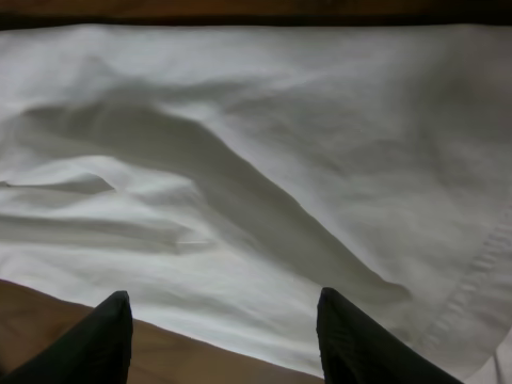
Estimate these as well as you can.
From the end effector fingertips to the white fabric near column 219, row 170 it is 4 inches.
